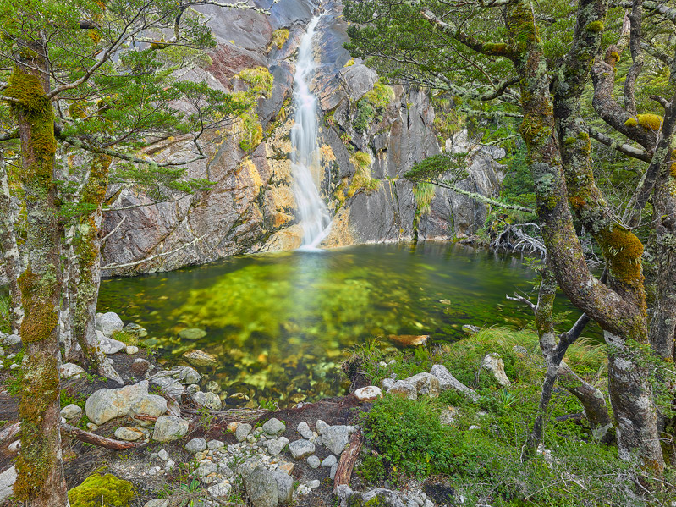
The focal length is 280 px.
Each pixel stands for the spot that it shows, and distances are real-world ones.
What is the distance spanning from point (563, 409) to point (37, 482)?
6.32 metres

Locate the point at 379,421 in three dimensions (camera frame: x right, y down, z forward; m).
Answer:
(0.54, 2.32, 3.92)

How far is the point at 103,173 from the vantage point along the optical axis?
442 cm

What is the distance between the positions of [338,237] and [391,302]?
11.5m

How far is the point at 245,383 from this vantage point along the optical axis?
5.72 metres

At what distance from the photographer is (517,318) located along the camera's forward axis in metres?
10.0

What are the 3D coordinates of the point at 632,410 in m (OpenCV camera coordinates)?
(2.55, 1.38, 2.68)

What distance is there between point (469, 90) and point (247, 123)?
592 inches

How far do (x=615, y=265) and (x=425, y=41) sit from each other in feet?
15.3

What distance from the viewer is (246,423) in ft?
13.6

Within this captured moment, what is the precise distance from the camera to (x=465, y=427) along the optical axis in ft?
13.7

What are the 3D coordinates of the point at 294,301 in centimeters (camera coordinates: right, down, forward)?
(-174, 184, 1058)

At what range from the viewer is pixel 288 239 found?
746 inches

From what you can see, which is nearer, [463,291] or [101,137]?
[101,137]

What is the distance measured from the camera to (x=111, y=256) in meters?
11.2

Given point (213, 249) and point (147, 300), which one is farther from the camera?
point (213, 249)

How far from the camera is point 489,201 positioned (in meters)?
5.38

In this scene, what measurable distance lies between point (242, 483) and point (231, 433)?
1072 mm

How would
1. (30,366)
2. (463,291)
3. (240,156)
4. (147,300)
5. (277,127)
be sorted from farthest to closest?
(277,127), (240,156), (463,291), (147,300), (30,366)

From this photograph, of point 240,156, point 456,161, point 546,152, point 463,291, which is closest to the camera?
point 546,152

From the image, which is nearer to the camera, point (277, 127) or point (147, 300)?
point (147, 300)

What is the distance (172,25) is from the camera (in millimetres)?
3545

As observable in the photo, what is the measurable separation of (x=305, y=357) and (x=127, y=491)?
173 inches
